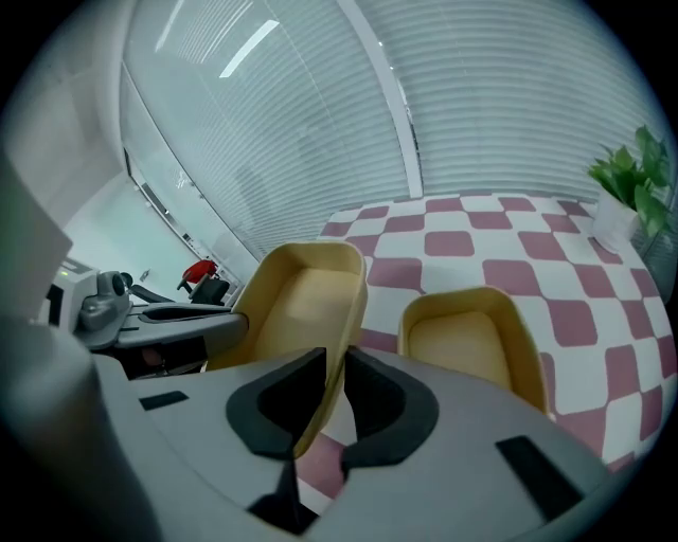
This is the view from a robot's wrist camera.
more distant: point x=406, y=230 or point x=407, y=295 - Point x=406, y=230.
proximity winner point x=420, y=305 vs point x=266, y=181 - Point x=420, y=305.
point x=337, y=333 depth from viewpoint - 133 mm.
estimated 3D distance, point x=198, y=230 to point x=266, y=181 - 1166 mm.
